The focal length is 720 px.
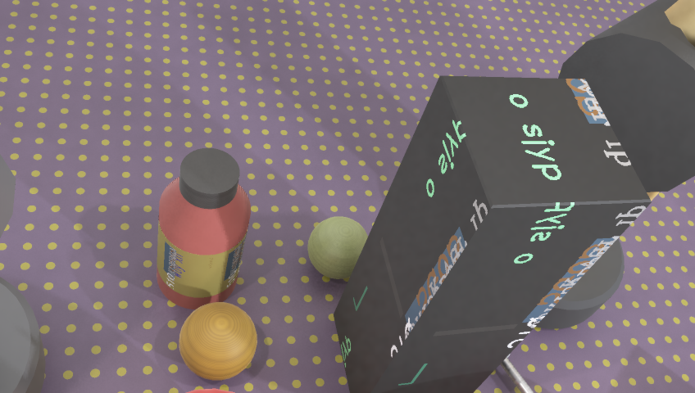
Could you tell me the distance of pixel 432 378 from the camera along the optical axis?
386mm

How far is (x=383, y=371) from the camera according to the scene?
364 millimetres

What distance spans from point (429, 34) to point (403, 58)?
4.6 cm

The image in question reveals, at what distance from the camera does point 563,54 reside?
2.203 feet

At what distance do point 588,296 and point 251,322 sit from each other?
21.7cm

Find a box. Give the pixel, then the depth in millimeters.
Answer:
(483, 232), 267 millimeters

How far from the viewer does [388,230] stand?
1.157ft

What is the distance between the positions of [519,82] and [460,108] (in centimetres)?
3.5

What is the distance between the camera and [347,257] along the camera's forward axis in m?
0.44

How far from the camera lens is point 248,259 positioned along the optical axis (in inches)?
18.15

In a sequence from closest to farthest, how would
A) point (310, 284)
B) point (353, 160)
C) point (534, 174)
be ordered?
1. point (534, 174)
2. point (310, 284)
3. point (353, 160)

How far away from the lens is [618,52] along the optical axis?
340 millimetres

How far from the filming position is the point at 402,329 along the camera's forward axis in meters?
0.34

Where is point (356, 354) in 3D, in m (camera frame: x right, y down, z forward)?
(0.005, 0.090, 0.406)

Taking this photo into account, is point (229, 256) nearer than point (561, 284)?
No

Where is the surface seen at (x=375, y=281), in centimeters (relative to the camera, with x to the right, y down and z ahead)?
(1.5, 4.4, 37.2)

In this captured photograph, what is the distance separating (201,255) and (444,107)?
16.6cm

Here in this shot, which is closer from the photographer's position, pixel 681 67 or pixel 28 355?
pixel 681 67
